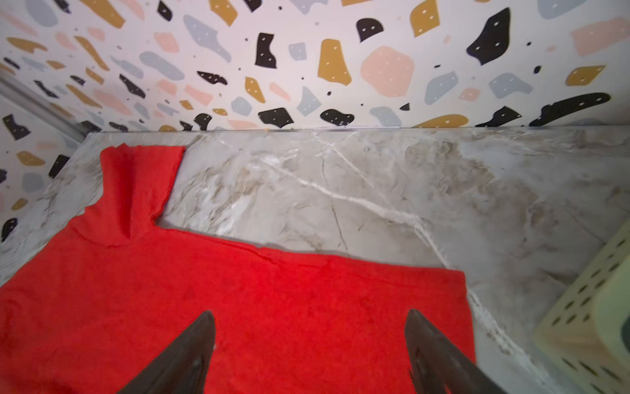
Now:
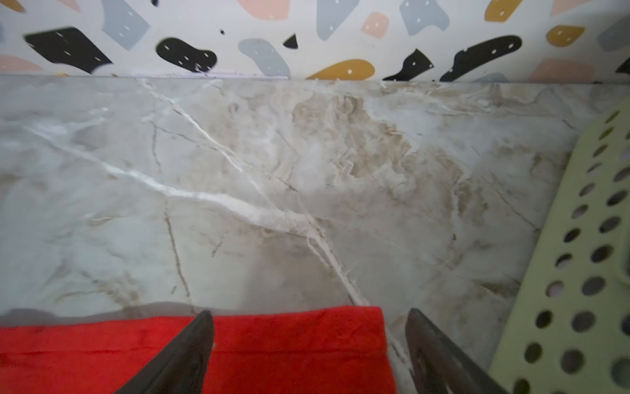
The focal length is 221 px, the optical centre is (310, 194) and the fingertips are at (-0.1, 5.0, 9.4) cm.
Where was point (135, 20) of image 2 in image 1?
[315, 102]
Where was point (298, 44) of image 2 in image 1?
[410, 108]
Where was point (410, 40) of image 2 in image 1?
[498, 101]
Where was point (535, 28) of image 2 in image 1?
[622, 86]
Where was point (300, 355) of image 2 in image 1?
[411, 288]
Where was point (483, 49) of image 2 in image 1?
[570, 103]
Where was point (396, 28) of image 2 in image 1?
[486, 95]
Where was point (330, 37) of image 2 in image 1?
[433, 103]
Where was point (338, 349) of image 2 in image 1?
[434, 289]
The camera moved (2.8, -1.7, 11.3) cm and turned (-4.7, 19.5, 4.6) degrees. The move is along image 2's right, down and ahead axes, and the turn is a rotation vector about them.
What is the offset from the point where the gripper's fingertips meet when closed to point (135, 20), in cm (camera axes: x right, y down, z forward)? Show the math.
Match in image 1: (315, 102)
Lens distortion: small
Corrected for the turn = (315, 102) rotated by (4.7, -19.5, -4.6) degrees = (227, 77)
Parallax in x = 227 - 135 = 92 px
Pixels from centre = 227 - 310 = -83 px
Depth = (focal length × move right - pixels from centre × move ahead) / parallax = (221 × 2.8 - (-83) × 11.3) / 92 = (618.8 - (-937.9)) / 92 = 1556.7 / 92 = 16.9 cm
Right of the camera ≈ -13.4 cm
Down from the camera ≈ -12.5 cm
Offset = (right, down, depth) - fingertips = (-13.4, -12.5, 16.9) - (-0.1, 5.0, 9.4) = (-13.3, -17.5, 7.5) cm
Between the fingers? no
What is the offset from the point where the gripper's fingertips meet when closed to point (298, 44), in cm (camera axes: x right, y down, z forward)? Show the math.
Match in image 1: (410, 108)
Lens distortion: small
Corrected for the turn = (410, 108) rotated by (4.7, -19.5, -4.6) degrees = (323, 90)
Parallax in y = 90 - 44 = 46 px
Pixels from centre = 90 - 194 = -104 px
Depth = (focal length × move down - pixels from centre × move ahead) / parallax = (221 × (-1.7) - (-104) × 11.3) / 46 = (-375.7 - (-1175.2)) / 46 = 799.5 / 46 = 17.4 cm
Right of the camera ≈ -1.0 cm
Down from the camera ≈ -11.0 cm
Offset = (right, down, depth) - fingertips = (-1.0, -11.0, 17.4) - (-0.1, 5.0, 9.4) = (-0.9, -16.0, 8.0) cm
Between the fingers? no
